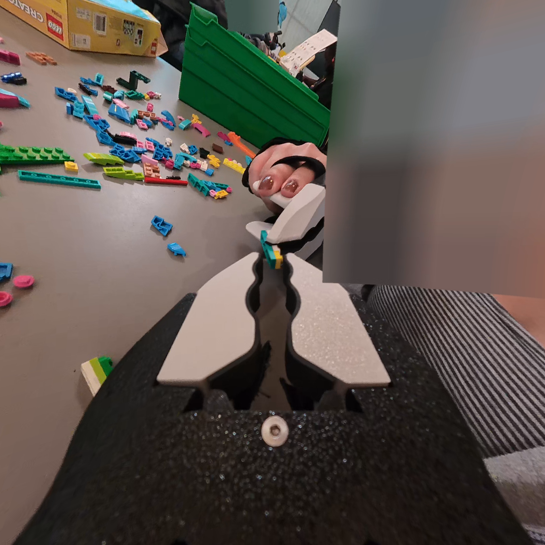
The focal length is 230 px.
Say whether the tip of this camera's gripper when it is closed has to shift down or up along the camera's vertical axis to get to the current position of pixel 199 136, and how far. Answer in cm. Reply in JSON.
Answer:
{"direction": "up", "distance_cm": 21.6}

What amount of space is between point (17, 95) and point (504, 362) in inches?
17.94

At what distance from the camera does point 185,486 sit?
0.137 ft

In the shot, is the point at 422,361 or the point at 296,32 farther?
the point at 296,32

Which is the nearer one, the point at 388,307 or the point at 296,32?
the point at 388,307

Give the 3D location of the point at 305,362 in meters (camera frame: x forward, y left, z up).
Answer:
(0.068, -0.010, -0.027)

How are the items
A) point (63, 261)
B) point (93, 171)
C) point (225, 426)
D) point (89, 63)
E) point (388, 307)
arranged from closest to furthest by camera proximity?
point (225, 426)
point (63, 261)
point (93, 171)
point (388, 307)
point (89, 63)

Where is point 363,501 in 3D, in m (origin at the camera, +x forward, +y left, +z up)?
(0.040, -0.016, -0.040)

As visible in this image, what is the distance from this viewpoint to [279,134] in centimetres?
46.7

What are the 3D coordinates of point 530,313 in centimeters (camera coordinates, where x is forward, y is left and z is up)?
(17.6, -19.8, -3.2)

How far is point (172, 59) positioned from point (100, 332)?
71.94 inches

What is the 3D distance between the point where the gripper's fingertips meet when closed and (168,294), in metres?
0.086

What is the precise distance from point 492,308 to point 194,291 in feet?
0.787

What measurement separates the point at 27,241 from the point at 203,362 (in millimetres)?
159

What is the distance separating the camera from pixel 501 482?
0.125 meters

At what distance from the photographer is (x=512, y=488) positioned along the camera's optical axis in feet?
0.397

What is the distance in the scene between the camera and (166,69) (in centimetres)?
50.7

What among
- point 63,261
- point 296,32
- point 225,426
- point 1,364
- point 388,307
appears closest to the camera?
point 225,426

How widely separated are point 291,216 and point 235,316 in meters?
0.084

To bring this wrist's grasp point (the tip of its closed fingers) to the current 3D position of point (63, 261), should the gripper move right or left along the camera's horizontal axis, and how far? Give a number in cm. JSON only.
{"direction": "left", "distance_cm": 13.4}

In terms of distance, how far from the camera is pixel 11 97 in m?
0.201

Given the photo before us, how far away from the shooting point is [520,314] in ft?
0.588

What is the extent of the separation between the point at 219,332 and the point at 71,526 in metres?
0.048

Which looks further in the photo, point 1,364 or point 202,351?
point 1,364

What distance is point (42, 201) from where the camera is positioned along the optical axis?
0.165 m

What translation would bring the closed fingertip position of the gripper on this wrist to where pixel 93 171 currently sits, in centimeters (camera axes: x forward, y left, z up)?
(6.4, 16.4, 8.2)

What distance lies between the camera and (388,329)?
0.079 metres
